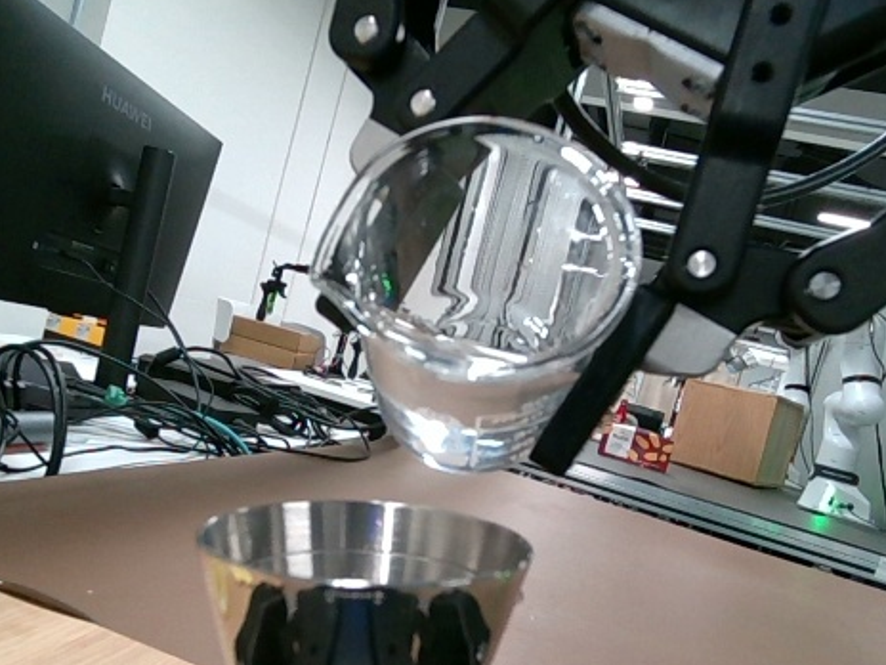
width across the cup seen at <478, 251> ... 8.0 centimeters
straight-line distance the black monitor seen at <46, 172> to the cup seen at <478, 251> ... 80.3 centimeters
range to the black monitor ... 83.8 centimeters
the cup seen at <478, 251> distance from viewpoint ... 20.2 centimeters
